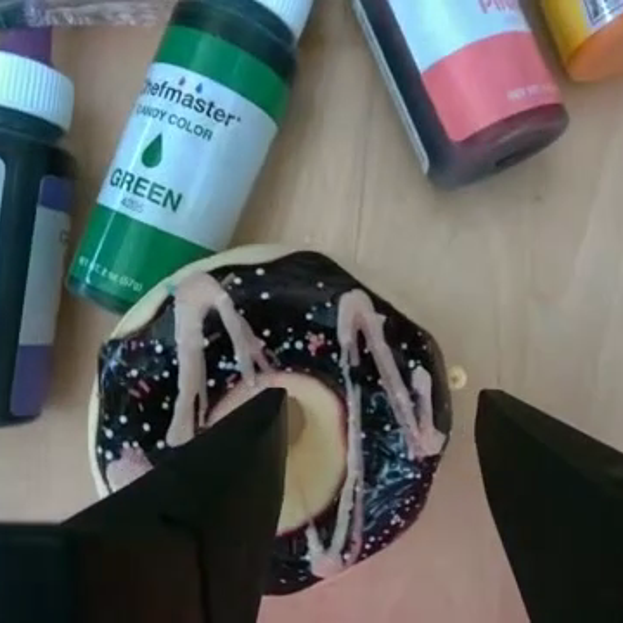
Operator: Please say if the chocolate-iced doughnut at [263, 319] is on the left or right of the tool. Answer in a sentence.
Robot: From the hand's current position, the chocolate-iced doughnut at [263, 319] is to the left.
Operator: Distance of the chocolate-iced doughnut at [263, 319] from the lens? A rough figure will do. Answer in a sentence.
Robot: From the lens, the chocolate-iced doughnut at [263, 319] is about 108 mm away.
